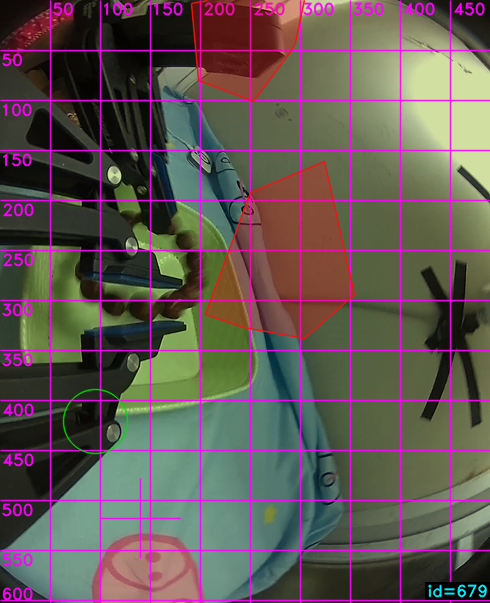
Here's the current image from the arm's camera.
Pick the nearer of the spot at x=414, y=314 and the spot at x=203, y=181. the spot at x=414, y=314
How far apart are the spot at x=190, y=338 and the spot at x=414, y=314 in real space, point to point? 0.24 metres
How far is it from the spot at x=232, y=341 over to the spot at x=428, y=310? 0.22 metres
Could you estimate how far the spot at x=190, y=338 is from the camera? 0.18 metres
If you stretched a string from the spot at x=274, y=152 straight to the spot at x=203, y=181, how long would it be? 0.14 metres
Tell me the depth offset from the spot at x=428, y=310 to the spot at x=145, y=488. -0.10 metres
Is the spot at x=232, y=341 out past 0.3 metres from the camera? nope
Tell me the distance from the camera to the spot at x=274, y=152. 0.34 metres
